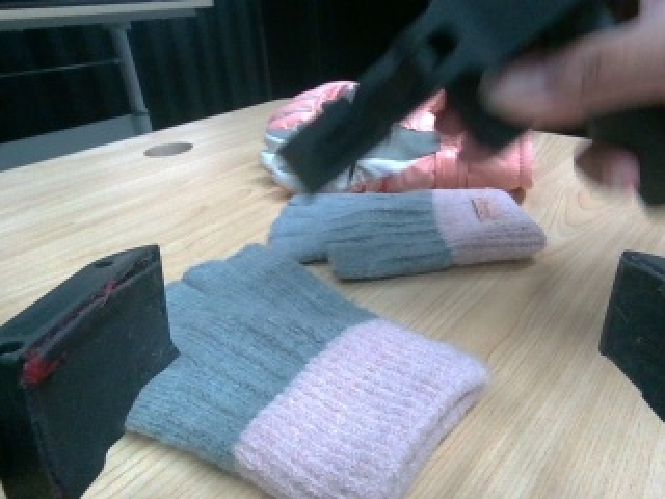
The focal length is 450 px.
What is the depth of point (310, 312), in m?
0.198
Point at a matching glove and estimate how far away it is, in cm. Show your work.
Location: (420, 231)
Endpoints: (271, 238), (541, 228)
Apparent size = √((541 - 271)² + (238 - 228)²) = 270 px
Real size ≈ 15.6 cm
Distance from the camera = focal length · real size / apparent size = 450 · 15.6 / 270 = 26.0 cm
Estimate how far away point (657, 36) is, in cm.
13.1
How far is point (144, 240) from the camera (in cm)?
29.7
